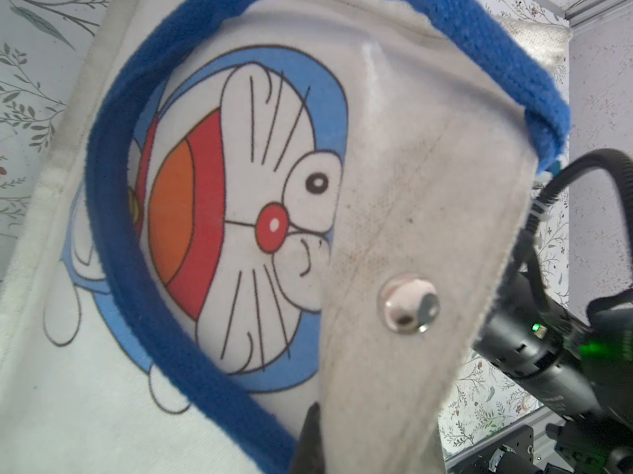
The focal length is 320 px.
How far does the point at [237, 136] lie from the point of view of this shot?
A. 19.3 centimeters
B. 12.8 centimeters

B

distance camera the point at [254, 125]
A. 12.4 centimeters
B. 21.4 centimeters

A

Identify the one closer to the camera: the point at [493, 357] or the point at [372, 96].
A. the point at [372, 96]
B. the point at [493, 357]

A

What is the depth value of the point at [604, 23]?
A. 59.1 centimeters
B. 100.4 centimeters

A

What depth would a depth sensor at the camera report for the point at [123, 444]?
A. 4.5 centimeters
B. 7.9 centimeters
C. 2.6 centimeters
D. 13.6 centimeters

D

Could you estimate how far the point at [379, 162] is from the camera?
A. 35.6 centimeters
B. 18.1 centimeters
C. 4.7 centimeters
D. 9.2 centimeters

D

